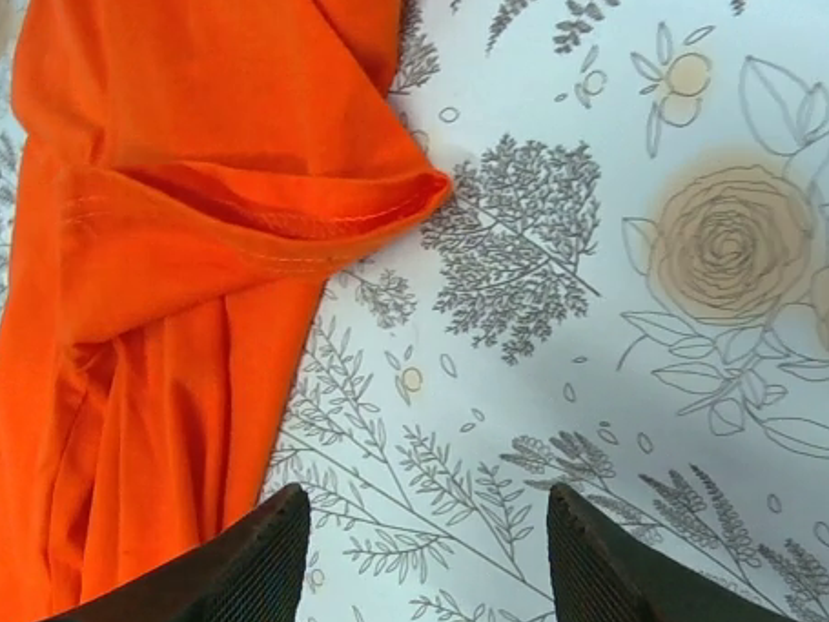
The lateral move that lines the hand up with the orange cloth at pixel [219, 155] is 2.8 in to the left.
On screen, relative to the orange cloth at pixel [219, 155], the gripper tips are lower.
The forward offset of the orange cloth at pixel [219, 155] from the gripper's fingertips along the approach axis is 5.3 in.
